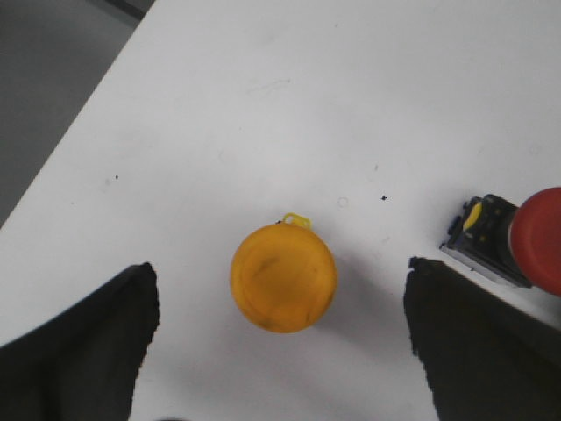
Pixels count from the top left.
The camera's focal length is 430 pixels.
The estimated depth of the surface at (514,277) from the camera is 0.189 meters.
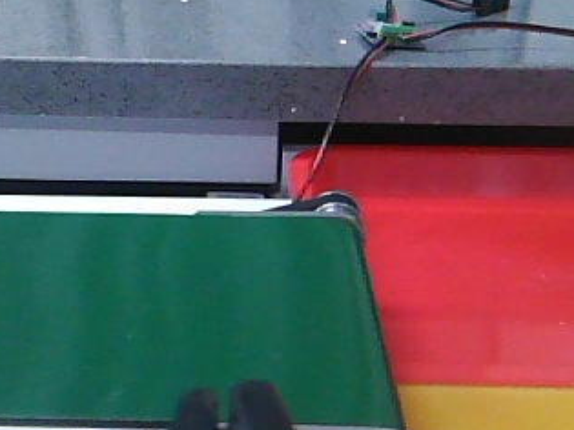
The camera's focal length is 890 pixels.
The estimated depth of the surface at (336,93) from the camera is 0.566 meters.
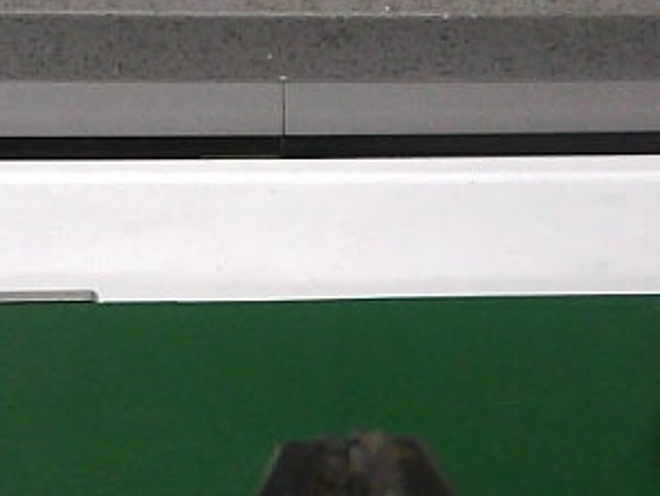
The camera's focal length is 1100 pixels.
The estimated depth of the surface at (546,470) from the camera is 0.392 meters.
